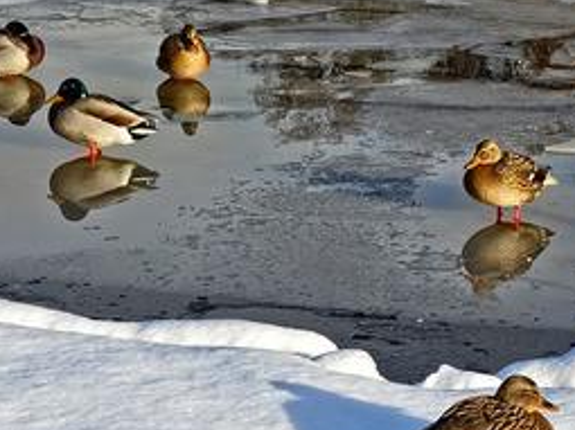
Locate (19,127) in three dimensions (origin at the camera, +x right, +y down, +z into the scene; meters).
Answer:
(-1.59, -0.52, 12.06)

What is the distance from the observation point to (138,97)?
1244cm

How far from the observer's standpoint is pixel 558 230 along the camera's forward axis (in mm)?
10028

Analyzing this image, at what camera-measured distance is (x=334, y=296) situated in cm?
905

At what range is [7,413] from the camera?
7043 millimetres

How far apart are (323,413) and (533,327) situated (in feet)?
6.49

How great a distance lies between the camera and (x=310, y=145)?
11.3m

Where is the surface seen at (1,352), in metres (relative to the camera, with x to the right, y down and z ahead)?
(-1.07, 0.52, 7.65)

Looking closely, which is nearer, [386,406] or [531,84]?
[386,406]

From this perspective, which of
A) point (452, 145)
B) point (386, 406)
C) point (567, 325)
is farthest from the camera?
point (452, 145)

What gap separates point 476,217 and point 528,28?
13.5 ft

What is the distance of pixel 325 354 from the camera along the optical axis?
26.7 feet

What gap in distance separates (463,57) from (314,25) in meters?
1.34

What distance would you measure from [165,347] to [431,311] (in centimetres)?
161

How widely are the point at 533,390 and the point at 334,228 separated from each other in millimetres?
3220

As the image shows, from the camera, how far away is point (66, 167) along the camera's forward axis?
11.2 meters

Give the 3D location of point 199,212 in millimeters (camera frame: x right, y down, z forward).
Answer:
(-442, -11, 10250)

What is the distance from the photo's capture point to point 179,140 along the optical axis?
38.4ft

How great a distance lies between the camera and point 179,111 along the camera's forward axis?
1221 cm

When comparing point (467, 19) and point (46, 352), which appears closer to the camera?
point (46, 352)

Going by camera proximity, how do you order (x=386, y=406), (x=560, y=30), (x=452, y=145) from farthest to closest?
(x=560, y=30)
(x=452, y=145)
(x=386, y=406)

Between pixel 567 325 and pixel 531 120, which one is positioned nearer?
pixel 567 325

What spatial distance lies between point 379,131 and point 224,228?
1.90 m
